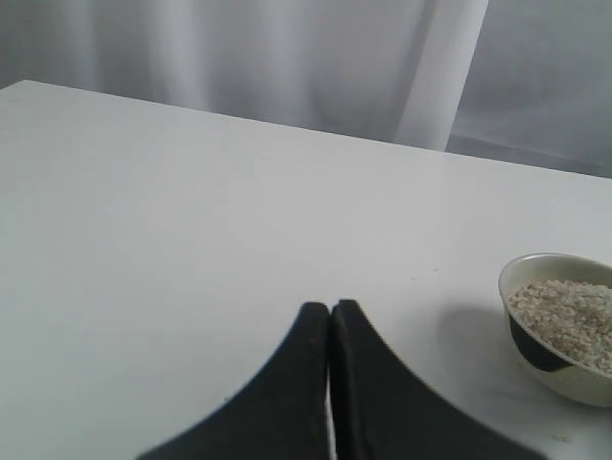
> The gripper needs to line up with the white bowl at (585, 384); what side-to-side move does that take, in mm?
right by 151 mm
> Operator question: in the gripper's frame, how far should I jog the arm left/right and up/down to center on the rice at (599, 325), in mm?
right by 180 mm; down by 111 mm
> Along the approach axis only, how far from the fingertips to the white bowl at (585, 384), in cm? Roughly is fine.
around 15 cm
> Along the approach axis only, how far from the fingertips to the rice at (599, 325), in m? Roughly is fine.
around 0.19 m
